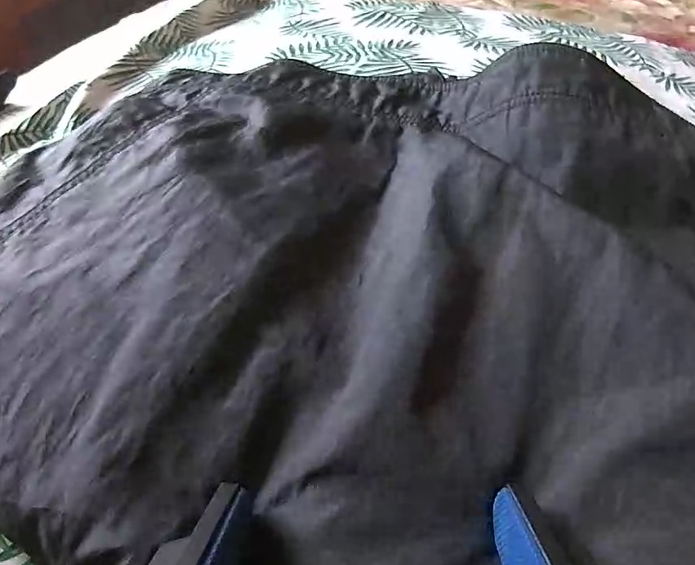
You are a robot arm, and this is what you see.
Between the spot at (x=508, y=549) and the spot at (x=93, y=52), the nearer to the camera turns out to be the spot at (x=508, y=549).
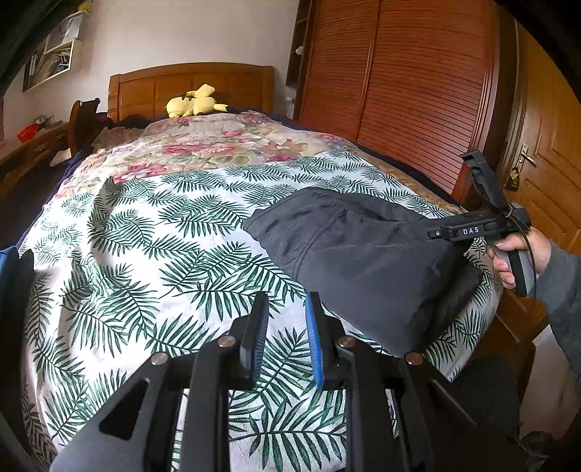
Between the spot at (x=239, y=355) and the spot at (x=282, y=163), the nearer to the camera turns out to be the spot at (x=239, y=355).
